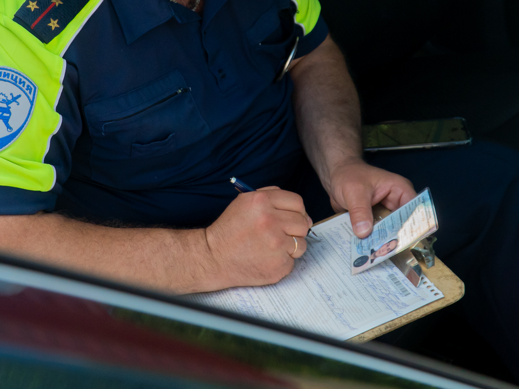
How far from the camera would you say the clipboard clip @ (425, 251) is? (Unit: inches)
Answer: Roughly 26.4 in.
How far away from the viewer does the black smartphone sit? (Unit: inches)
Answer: Roughly 35.5 in.
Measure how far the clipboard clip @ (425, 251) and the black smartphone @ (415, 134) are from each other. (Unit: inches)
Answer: Roughly 10.7 in.
